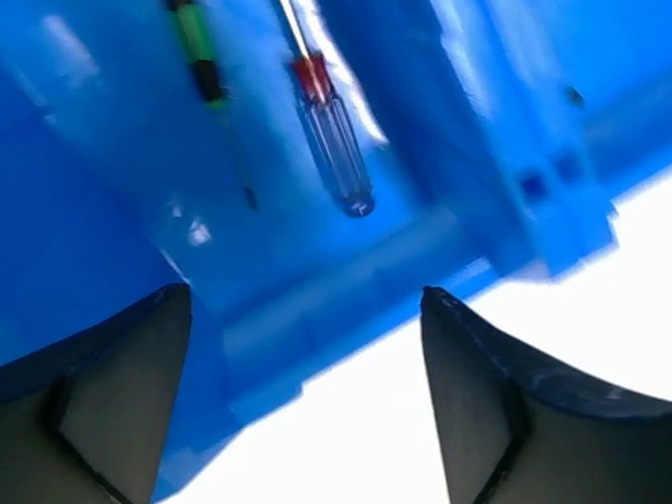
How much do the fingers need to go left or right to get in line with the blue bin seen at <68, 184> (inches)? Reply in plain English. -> Roughly 3.7 inches to the left for the blue bin seen at <68, 184>.
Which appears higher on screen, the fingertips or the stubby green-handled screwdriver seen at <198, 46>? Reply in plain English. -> The stubby green-handled screwdriver seen at <198, 46> is higher in the picture.
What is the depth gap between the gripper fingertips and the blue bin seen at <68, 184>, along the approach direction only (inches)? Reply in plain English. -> Looks like 2.6 inches.
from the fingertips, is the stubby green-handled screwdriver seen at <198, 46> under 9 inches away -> yes
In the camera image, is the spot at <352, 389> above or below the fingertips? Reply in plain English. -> The spot at <352, 389> appears below the fingertips in the camera image.
